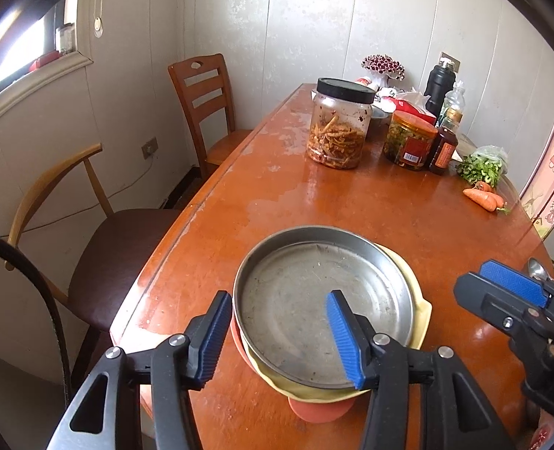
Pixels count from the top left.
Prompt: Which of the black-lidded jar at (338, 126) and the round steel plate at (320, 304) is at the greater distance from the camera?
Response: the black-lidded jar

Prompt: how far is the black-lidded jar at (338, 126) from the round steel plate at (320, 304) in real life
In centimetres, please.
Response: 26.0cm

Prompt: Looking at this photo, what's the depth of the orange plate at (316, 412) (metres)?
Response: 0.109m

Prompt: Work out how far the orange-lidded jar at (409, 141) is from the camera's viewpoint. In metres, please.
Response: 0.356m

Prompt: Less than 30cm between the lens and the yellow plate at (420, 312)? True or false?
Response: true

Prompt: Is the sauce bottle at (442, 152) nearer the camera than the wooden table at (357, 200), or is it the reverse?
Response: the wooden table

